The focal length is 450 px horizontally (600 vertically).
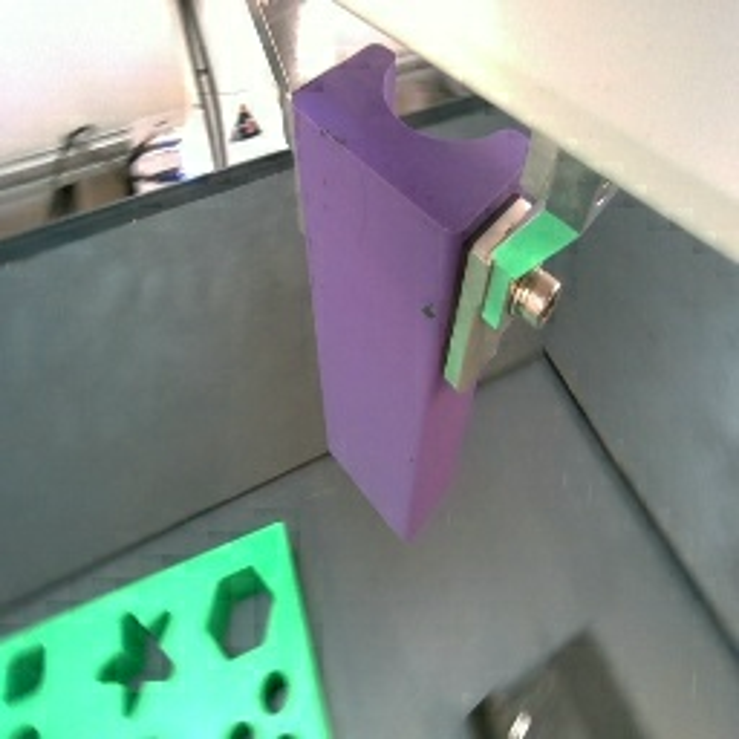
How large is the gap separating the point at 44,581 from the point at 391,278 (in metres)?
0.419

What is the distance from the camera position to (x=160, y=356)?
1.310 ft

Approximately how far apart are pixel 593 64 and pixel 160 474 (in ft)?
1.384

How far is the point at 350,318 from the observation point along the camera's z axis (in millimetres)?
165

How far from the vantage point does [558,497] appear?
0.440 m

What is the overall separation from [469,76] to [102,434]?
0.406 m

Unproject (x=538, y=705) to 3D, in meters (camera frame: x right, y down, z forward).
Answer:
(0.140, 0.197, 0.352)

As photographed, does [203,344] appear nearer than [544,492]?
Yes

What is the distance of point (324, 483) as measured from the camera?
0.447 metres

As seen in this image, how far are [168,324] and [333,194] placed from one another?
0.308 m

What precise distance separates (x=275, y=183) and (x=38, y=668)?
0.351 metres

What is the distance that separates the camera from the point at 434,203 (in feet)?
0.366

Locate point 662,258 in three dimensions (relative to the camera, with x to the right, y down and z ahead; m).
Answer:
(0.286, -0.082, 0.425)

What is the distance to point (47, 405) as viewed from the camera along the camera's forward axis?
1.239ft

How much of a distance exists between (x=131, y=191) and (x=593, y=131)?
0.728m

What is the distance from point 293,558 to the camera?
0.413m

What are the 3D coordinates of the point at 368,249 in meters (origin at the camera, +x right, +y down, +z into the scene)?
(0.002, -0.028, 0.136)

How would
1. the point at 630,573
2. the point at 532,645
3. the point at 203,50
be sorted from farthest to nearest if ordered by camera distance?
1. the point at 203,50
2. the point at 630,573
3. the point at 532,645

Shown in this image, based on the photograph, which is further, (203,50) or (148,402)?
(203,50)

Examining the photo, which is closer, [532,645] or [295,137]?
[295,137]

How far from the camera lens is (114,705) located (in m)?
0.314

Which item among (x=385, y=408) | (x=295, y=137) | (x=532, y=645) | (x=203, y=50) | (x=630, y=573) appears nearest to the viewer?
(x=295, y=137)

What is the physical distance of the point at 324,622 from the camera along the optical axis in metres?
0.387
